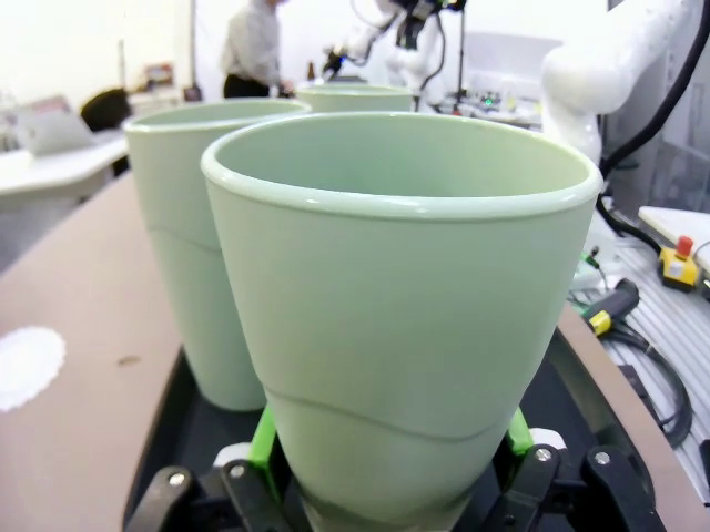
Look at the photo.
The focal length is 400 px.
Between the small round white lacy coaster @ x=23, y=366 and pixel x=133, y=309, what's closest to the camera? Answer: small round white lacy coaster @ x=23, y=366
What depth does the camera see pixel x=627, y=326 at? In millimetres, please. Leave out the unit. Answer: 547
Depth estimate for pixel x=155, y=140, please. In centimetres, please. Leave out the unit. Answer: 13.1
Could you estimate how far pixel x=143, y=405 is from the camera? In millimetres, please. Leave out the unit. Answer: 220
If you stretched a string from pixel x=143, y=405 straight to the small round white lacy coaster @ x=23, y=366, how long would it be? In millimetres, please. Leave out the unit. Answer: 124
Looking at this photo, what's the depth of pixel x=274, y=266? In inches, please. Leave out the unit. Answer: 2.4
